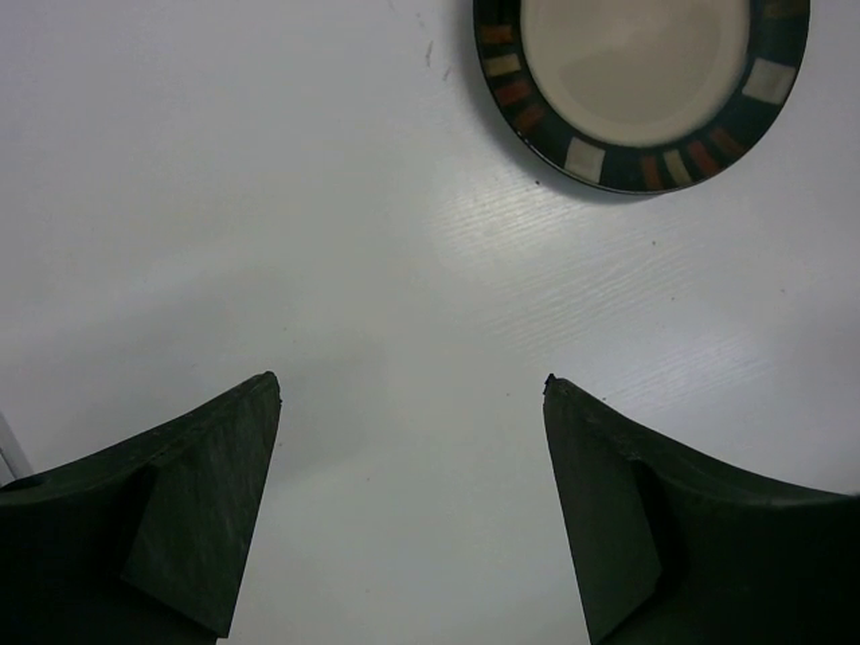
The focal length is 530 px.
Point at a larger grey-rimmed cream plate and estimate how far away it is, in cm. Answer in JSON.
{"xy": [637, 94], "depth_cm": 35.4}
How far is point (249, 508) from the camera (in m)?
0.125
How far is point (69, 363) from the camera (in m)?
0.344
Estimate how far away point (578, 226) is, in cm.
37.0
